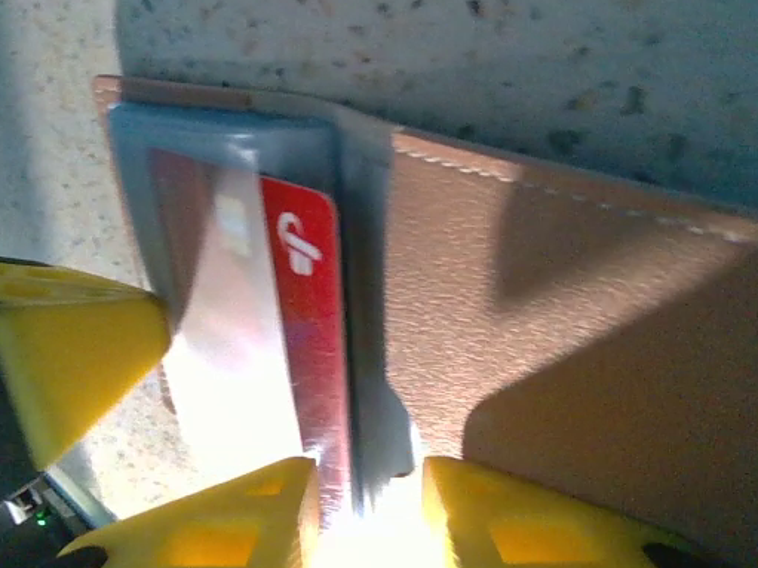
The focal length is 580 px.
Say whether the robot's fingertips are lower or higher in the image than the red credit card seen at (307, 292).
lower

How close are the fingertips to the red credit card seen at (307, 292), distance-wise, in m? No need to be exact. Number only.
0.03

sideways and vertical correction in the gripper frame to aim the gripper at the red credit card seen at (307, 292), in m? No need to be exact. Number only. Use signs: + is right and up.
(-0.01, 0.03)

